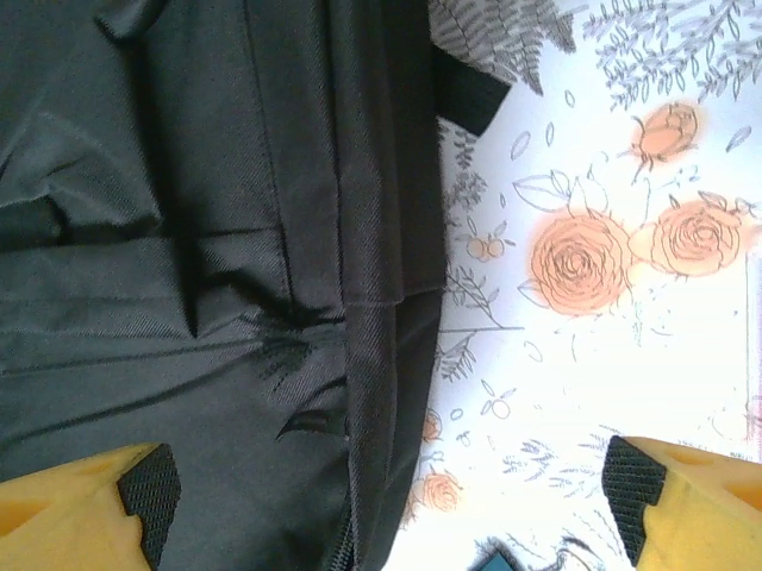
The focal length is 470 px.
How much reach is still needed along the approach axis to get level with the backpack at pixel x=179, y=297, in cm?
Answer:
14.1 cm
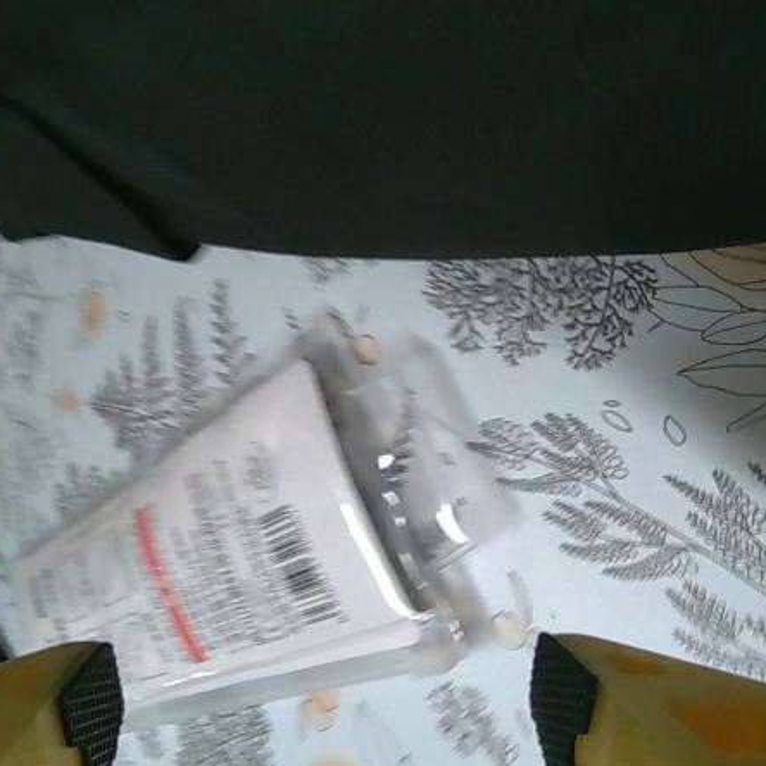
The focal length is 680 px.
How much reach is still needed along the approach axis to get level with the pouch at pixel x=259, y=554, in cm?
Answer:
8.6 cm
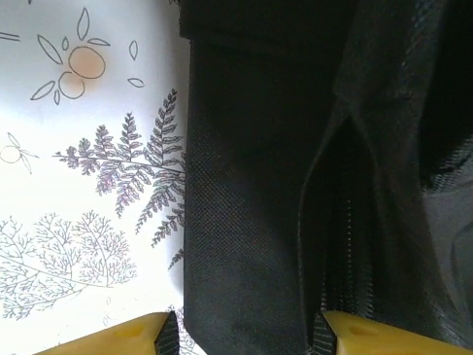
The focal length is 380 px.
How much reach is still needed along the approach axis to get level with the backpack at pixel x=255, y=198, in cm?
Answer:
3.3 cm
